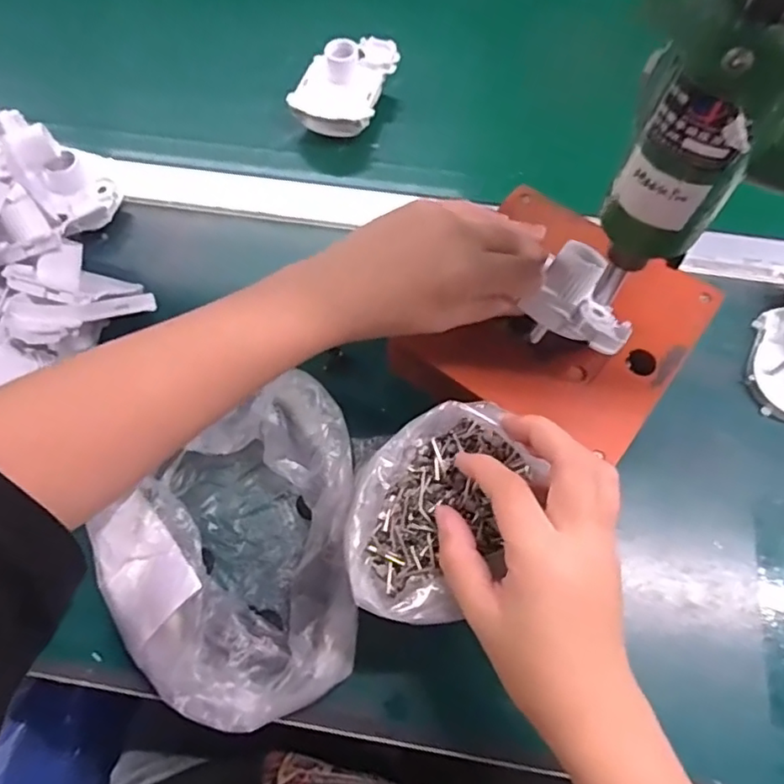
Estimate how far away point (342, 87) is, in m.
0.492
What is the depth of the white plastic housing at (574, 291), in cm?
34.2
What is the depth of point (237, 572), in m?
0.324
